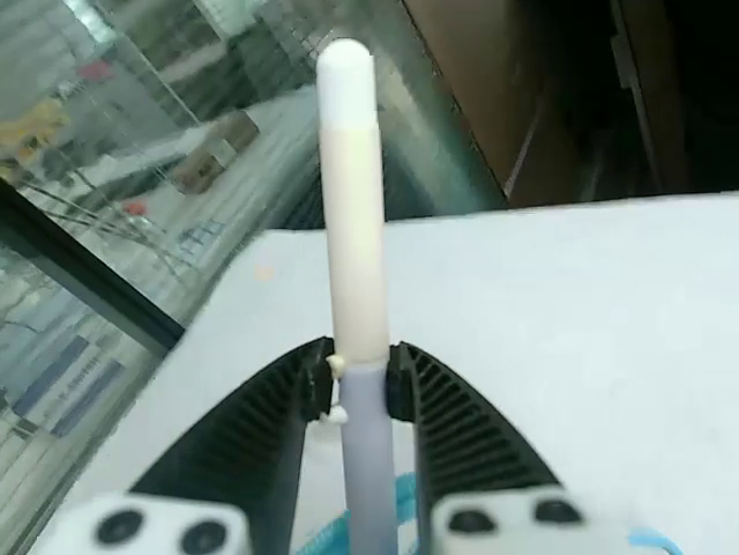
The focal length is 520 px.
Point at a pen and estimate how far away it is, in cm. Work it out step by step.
Pixel: (350, 209)
Endpoints: (331, 298), (385, 295)
Apparent size = √((385 − 331)² + (298 − 295)²) = 54 px
True size ≈ 1.3 cm
Depth = focal length × true size ÷ apparent size = 520 × 1.3 ÷ 54 = 12.5 cm
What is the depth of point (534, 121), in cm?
140.8
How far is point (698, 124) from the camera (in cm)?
95.5
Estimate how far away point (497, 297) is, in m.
0.441
